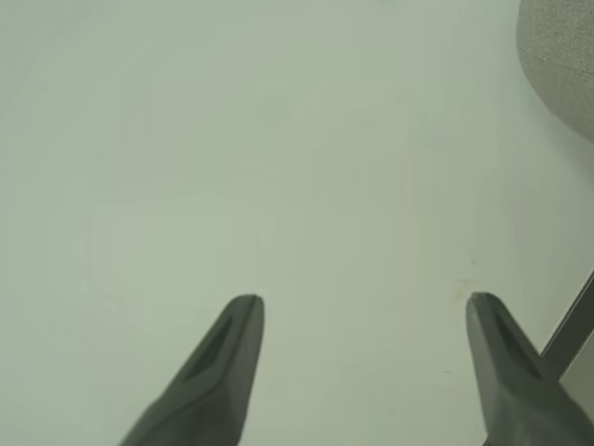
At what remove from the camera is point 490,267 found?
0.605 m

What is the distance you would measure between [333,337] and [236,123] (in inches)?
11.16

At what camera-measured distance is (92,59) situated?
1.721 ft

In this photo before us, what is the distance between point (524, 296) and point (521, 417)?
613 millimetres

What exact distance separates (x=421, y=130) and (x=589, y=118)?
0.680ft

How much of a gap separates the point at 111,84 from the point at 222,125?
0.104 metres

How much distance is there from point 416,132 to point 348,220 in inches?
4.78

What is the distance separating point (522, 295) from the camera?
62.0cm

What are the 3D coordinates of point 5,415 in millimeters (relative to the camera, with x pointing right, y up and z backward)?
(-376, -250, -696)

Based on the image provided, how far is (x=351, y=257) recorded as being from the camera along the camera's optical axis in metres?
0.602

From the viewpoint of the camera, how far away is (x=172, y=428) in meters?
0.078

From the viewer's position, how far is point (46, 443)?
0.719 meters

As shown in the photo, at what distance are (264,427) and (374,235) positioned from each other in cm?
32.9

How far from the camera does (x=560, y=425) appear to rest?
0.066 m

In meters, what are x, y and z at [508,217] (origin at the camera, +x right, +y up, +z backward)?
(0.248, 0.010, -0.578)

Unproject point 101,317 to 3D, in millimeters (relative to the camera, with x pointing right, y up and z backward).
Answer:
(-228, -113, -639)

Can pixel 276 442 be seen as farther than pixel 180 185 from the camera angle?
Yes

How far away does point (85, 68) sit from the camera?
0.528 m

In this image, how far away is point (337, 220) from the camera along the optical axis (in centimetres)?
58.3

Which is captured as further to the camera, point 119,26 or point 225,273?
point 225,273
